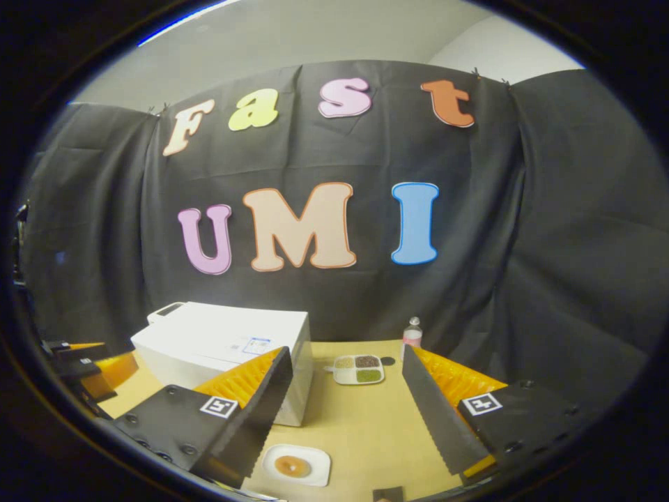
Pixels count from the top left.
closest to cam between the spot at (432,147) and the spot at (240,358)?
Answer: Pretty sure it's the spot at (240,358).
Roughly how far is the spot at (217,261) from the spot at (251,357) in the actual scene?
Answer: Looks like 523 mm.
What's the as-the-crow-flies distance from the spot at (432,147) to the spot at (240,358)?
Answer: About 858 mm apart.
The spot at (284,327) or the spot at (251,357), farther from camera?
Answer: I'd go with the spot at (284,327).
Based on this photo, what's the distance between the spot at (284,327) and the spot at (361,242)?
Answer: Somewhere around 380 mm.
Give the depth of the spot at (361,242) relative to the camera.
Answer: Its depth is about 711 mm.
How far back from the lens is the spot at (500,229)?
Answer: That's 660 mm.
